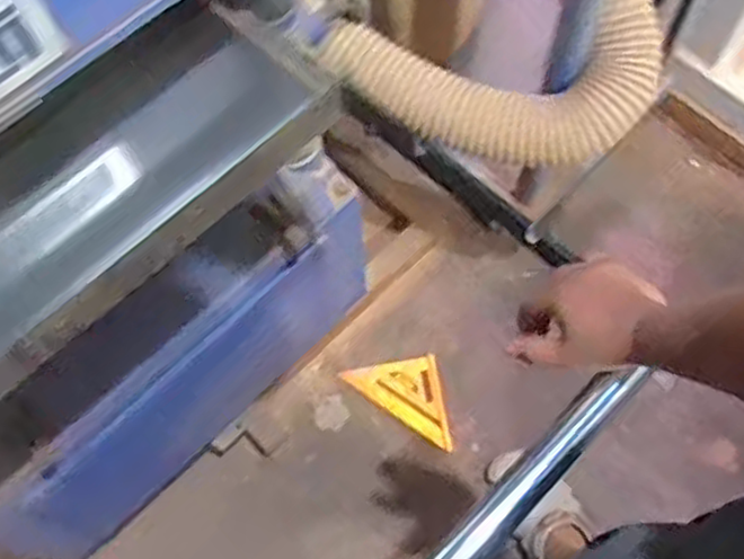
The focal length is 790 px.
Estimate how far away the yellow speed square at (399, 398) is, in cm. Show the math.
Edge pixels: (429, 353), (449, 452)
True size ≈ 18.5 cm
Apparent size = √((449 - 429)² + (452 - 353)²) = 101 px
Depth = focal length × true size / apparent size = 790 × 18.5 / 101 = 144.7 cm
